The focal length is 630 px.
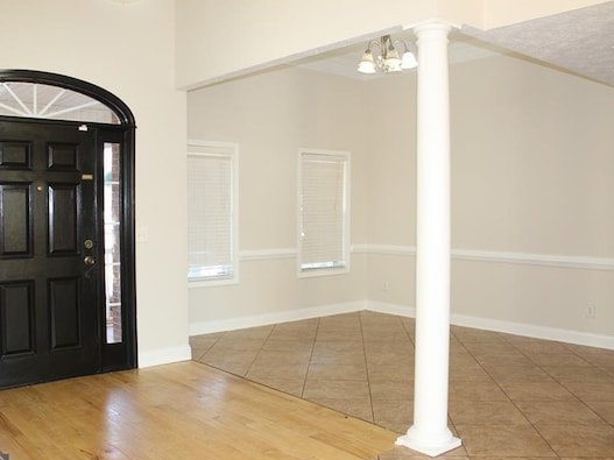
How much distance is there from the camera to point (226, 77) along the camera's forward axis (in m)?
4.95

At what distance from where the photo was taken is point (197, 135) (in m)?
6.47

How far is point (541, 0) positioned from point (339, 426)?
2749 millimetres

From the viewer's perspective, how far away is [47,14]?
4714 millimetres

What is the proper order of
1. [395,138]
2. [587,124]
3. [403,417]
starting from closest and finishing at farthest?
[403,417] → [587,124] → [395,138]

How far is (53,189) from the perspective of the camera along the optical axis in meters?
4.81

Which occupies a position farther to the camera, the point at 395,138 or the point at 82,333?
the point at 395,138

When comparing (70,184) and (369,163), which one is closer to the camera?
(70,184)

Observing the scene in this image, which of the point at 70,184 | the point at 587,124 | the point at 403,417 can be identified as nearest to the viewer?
the point at 403,417

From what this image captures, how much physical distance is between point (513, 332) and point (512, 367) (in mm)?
1403

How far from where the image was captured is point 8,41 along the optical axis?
4.55 metres

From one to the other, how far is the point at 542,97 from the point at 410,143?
1688 millimetres

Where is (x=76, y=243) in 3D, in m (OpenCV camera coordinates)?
(-1.82, 0.11, 4.94)

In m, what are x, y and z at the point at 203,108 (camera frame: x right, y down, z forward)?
(-1.08, -1.26, 6.51)

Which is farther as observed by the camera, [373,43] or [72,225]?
[373,43]

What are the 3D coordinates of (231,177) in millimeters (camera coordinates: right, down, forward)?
(-821, -568, 6790)

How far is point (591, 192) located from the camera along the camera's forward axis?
599cm

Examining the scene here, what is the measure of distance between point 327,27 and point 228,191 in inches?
124

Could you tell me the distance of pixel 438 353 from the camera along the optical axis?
3.54 metres

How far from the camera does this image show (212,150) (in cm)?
661

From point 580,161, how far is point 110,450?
194 inches

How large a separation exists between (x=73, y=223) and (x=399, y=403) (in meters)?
2.83

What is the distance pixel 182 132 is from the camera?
18.1 ft
